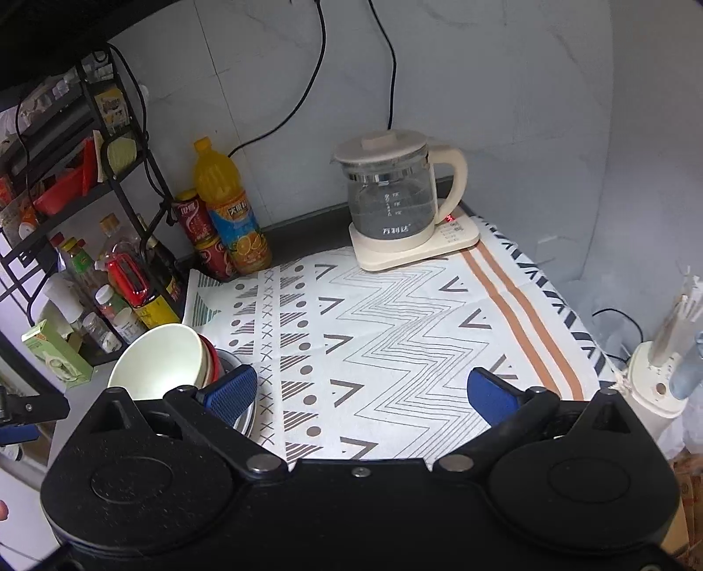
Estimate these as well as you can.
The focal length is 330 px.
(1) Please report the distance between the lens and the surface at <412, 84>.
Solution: 53.6 centimetres
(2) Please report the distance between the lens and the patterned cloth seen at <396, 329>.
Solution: 45.8 centimetres
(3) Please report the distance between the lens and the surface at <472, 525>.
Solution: 4.0 centimetres
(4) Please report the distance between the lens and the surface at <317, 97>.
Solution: 52.1 centimetres
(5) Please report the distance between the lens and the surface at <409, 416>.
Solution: 36.4 centimetres
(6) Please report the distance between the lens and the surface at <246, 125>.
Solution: 52.3 centimetres
